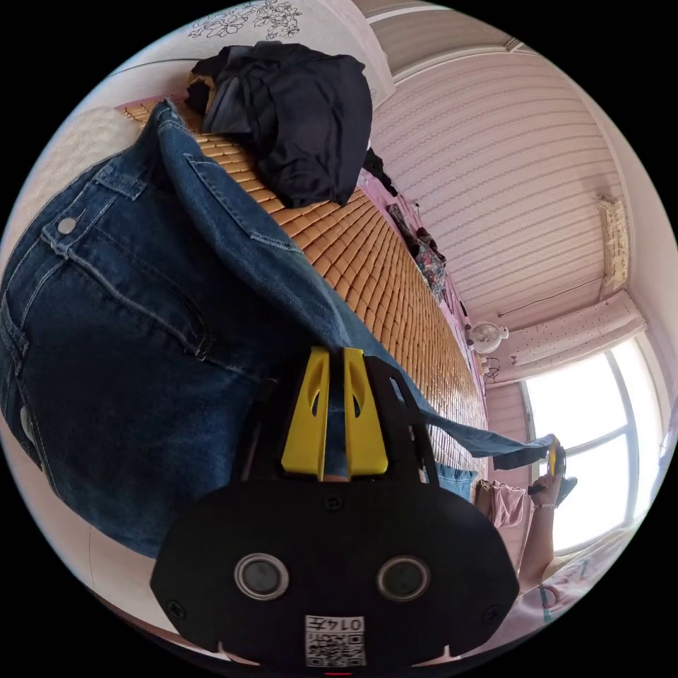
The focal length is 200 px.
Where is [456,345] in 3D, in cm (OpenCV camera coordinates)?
(61.4, -0.5, 96.4)

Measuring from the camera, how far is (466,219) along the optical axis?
1.431 meters

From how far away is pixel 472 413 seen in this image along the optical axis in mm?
928

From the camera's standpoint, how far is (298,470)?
2.35 inches

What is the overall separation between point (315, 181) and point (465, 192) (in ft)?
5.907

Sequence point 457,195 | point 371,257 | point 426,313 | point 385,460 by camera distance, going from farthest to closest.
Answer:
point 457,195 → point 426,313 → point 371,257 → point 385,460

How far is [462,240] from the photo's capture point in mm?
1599

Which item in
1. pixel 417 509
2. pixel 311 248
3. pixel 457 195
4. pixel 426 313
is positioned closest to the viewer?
pixel 417 509

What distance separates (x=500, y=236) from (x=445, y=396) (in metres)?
1.898

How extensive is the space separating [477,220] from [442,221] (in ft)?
1.155

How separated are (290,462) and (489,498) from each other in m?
1.243

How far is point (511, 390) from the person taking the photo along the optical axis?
1745 millimetres

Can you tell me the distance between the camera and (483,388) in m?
1.489

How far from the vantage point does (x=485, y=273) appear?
1.745 m

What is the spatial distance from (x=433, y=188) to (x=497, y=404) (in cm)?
231.1

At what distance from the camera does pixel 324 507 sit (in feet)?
0.145

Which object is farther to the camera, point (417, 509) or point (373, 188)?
point (373, 188)

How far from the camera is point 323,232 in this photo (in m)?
0.345

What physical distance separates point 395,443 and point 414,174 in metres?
2.065

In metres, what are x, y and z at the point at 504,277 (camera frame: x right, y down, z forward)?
(1.794, -0.749, 1.682)

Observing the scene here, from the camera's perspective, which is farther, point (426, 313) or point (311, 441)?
point (426, 313)

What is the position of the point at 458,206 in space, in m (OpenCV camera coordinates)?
(1.070, -1.275, 1.369)

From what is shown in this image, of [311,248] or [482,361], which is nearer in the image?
[311,248]
